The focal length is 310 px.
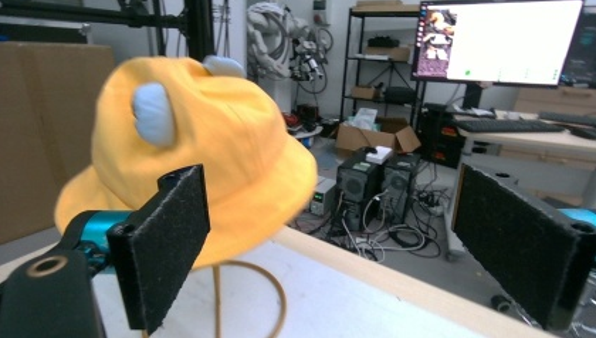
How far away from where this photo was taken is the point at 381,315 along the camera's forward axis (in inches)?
13.76

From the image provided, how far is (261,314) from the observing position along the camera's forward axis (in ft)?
1.129

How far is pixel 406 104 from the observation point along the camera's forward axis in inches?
105.05

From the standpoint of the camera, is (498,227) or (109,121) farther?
(109,121)

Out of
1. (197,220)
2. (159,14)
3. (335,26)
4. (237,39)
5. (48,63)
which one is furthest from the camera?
(335,26)

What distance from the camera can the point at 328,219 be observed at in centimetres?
167.4

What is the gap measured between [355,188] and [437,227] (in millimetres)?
557

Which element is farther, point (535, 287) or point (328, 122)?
point (328, 122)

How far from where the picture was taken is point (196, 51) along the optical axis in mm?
1190

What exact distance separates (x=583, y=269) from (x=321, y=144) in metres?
2.874

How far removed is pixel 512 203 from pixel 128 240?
0.090 metres

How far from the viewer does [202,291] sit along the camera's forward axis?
1.241 ft

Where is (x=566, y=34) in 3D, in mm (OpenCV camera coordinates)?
(1082, -540, 1234)

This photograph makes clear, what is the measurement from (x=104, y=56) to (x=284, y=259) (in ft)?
5.300

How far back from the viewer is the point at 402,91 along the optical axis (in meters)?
2.665

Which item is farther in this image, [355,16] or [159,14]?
[355,16]

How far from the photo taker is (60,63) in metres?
1.384

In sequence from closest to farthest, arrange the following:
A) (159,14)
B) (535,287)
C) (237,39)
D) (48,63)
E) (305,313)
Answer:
(535,287) → (305,313) → (159,14) → (48,63) → (237,39)

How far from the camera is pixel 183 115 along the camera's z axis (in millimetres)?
191

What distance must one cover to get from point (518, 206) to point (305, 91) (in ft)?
11.353

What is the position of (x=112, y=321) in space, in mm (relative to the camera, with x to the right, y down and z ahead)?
(-204, 169, 337)

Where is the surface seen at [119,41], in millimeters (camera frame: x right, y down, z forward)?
(-1084, -774, 1861)

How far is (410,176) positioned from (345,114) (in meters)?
1.724
